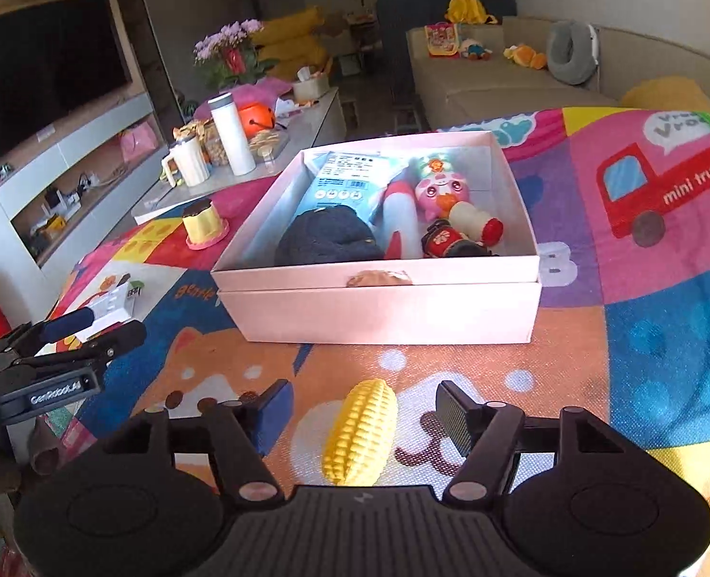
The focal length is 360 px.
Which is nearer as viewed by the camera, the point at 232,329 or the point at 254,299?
the point at 254,299

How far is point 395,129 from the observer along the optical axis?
1852 mm

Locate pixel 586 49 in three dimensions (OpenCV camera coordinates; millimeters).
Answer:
(846, -900, 884)

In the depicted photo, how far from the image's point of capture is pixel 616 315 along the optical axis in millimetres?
186

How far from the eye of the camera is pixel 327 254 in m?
0.214

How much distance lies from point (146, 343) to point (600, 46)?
1549 millimetres

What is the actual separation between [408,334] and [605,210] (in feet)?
0.605

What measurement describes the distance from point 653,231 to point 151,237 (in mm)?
562

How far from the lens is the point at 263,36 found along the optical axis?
87.23 inches

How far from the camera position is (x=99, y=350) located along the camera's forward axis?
0.577ft

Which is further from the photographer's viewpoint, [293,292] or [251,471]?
[293,292]

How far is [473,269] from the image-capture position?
17.6 centimetres

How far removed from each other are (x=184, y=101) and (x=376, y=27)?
7.701ft

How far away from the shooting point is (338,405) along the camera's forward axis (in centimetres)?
20.7

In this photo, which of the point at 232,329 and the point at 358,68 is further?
the point at 358,68

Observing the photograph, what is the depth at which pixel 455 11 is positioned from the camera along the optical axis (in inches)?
68.93

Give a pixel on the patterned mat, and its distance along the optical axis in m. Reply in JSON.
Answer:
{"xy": [668, 338], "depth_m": 0.149}

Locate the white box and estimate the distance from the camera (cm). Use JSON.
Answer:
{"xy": [382, 309], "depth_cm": 20.8}

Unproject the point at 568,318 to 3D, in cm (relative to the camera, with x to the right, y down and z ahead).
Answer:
(14.2, 1.9, 20.7)
